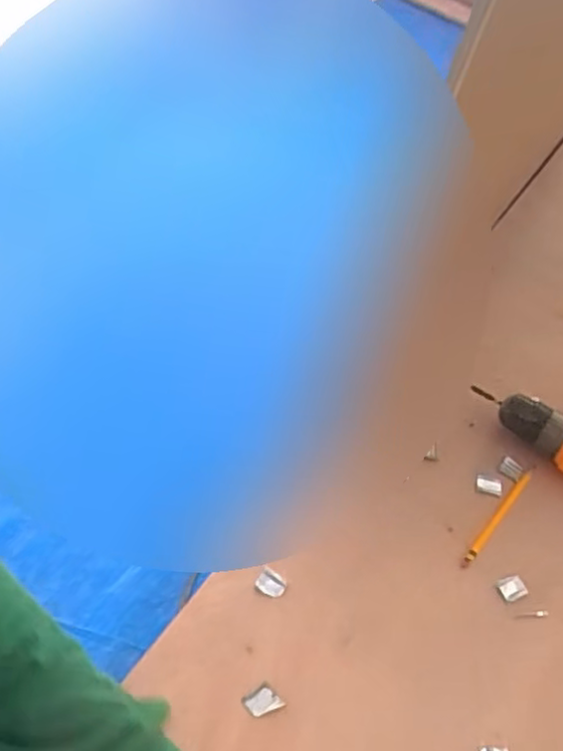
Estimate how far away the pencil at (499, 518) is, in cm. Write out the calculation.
Opposite edges: (528, 471), (463, 567)
Actual span parallel to the image plane ~ 11.5 cm
Apparent span = sqrt((528 - 463)**2 + (567 - 471)**2) = 116 px
Focal length ~ 680 px
Distance = focal length * actual span / apparent span = 680 * 11.5 / 116 = 67.4 cm
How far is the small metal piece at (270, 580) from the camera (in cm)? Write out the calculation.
Opposite edges: (257, 576), (284, 593)
Actual span parallel to the image plane ~ 2.9 cm
Apparent span = sqrt((284 - 257)**2 + (593 - 576)**2) = 32 px
Distance = focal length * actual span / apparent span = 680 * 2.9 / 32 = 61.6 cm
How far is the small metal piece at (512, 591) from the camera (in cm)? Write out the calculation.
Opposite edges: (499, 596), (523, 582)
Actual span parallel to the image plane ~ 2.6 cm
Apparent span = sqrt((523 - 499)**2 + (596 - 582)**2) = 28 px
Distance = focal length * actual span / apparent span = 680 * 2.6 / 28 = 63.1 cm
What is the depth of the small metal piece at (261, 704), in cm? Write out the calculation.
Opposite edges: (248, 713), (276, 693)
Actual span parallel to the image plane ~ 2.9 cm
Apparent span = sqrt((276 - 248)**2 + (713 - 693)**2) = 34 px
Distance = focal length * actual span / apparent span = 680 * 2.9 / 34 = 58.0 cm
